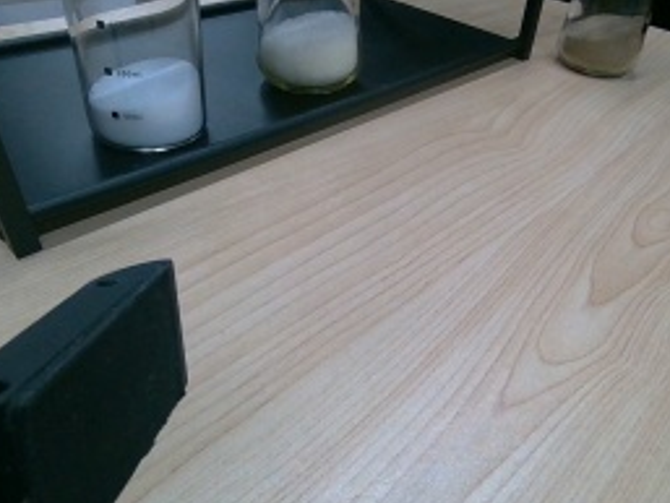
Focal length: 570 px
what's the real distance pixel (533,1) to pixel (6,175)
A) 669 mm
B) 419 mm
B
Would you say pixel (6,175) or pixel (444,493) is farther from the camera?
A) pixel (6,175)
B) pixel (444,493)
A
What is the true 3D distance from pixel (444,493) to pixel (191,254)?
A) 81 mm
B) 269 mm
C) 148 mm
C
